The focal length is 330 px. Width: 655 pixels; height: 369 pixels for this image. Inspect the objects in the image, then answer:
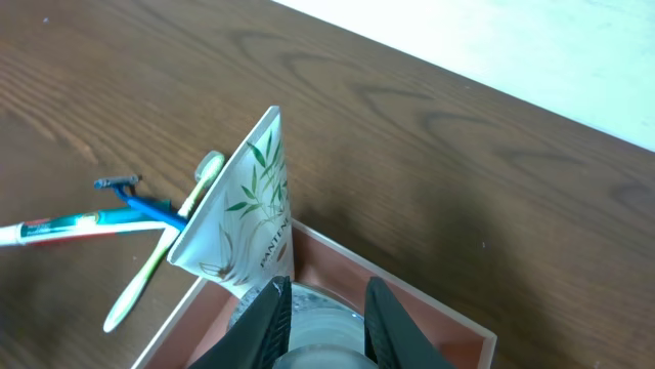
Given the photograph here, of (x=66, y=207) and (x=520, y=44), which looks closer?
(x=66, y=207)

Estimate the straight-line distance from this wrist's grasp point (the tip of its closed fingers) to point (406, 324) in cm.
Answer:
3.2

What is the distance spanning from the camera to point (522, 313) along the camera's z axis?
31.7 cm

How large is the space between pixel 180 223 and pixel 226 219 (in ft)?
0.674

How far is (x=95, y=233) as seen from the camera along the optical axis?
314 mm

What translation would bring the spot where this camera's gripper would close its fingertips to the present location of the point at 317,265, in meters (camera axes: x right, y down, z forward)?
(-0.005, 0.034, 0.181)

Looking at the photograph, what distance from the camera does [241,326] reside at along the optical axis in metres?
0.069

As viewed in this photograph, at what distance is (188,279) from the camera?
0.309 meters

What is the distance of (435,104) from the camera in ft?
1.443

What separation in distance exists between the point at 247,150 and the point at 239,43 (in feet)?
1.288

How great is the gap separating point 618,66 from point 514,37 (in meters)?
0.112

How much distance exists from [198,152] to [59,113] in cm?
17.5

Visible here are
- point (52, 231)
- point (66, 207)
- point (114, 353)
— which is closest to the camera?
point (114, 353)

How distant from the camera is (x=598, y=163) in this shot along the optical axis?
413 millimetres

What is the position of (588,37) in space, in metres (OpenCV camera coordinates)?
(0.287, -0.158, 0.357)

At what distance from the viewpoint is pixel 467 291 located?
323 millimetres

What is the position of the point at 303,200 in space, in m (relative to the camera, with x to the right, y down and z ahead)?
(-0.023, 0.019, 0.359)

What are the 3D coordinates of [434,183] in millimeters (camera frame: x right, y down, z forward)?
(126, 1, 380)

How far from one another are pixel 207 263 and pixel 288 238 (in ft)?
0.243

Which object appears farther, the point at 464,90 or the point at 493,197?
the point at 464,90

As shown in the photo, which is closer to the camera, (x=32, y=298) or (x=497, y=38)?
(x=32, y=298)

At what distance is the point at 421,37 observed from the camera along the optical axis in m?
0.451

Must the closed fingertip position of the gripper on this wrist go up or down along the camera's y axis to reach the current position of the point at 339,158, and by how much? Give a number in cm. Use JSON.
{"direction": "up", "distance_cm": 6.4}

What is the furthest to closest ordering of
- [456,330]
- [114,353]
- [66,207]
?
[66,207] → [114,353] → [456,330]

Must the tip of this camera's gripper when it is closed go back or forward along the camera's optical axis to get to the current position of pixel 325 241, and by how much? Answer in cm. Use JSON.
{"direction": "forward", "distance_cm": 14.8}

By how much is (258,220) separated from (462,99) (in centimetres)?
38.5

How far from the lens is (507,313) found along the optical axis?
316 mm
